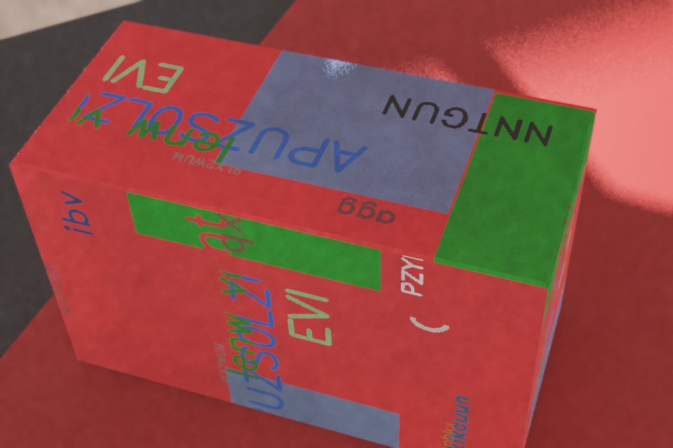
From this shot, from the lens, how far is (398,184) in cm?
24.2

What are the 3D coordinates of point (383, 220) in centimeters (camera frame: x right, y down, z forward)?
(1.0, -0.1, 23.4)

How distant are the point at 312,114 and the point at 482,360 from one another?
71 millimetres

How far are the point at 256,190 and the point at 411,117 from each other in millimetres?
43

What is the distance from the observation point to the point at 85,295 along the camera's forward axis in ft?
0.93

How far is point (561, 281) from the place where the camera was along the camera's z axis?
27.7 centimetres

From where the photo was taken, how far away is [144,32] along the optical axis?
0.935 ft

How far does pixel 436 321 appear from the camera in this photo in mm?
240

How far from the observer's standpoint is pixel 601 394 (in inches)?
11.60

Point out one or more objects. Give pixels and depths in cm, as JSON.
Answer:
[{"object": "box", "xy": [310, 234], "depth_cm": 23.3}]

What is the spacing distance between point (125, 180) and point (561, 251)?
3.97 inches

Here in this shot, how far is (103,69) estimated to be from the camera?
10.81 inches

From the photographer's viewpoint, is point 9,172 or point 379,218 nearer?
point 379,218

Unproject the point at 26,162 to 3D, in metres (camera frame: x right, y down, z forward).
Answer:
(-0.073, -0.015, 0.251)

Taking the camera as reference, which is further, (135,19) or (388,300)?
(135,19)

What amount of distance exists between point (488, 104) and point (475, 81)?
13.3 centimetres

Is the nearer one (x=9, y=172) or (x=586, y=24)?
(x=9, y=172)

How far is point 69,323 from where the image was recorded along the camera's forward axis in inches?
11.61
